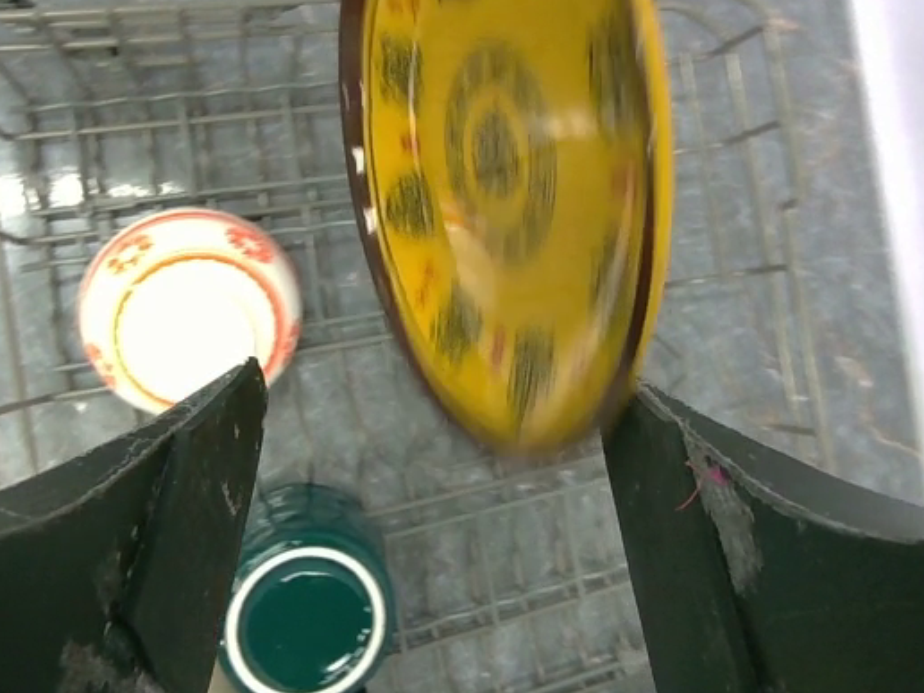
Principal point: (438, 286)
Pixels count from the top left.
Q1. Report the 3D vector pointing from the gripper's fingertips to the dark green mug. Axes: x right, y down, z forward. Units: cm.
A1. -5.6, 13.0, 16.1

